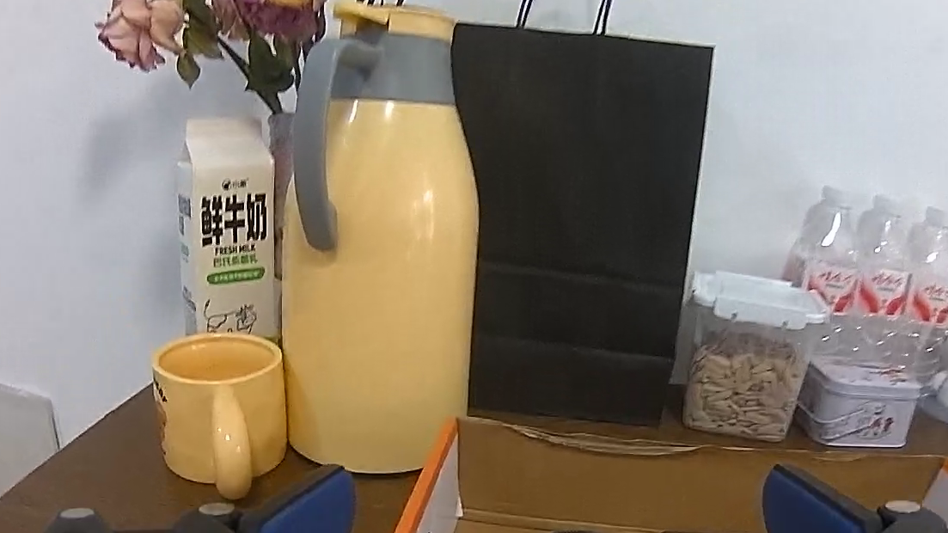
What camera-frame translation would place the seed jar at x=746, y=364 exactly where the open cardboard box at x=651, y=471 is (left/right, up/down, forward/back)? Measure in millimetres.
105 millimetres left / 52 millimetres down / 155 millimetres back
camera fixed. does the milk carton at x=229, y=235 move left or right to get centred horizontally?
Right
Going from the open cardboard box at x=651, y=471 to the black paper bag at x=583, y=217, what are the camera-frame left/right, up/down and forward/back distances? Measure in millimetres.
36 millimetres left / 175 millimetres up / 150 millimetres forward
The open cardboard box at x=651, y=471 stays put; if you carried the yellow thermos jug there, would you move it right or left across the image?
Right
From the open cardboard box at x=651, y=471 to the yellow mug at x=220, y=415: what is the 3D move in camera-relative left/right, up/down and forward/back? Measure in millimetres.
258 millimetres left / 35 millimetres up / 37 millimetres back
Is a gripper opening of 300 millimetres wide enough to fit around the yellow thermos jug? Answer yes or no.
Yes
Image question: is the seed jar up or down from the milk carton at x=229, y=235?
Down
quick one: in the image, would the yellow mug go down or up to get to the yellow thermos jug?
Up
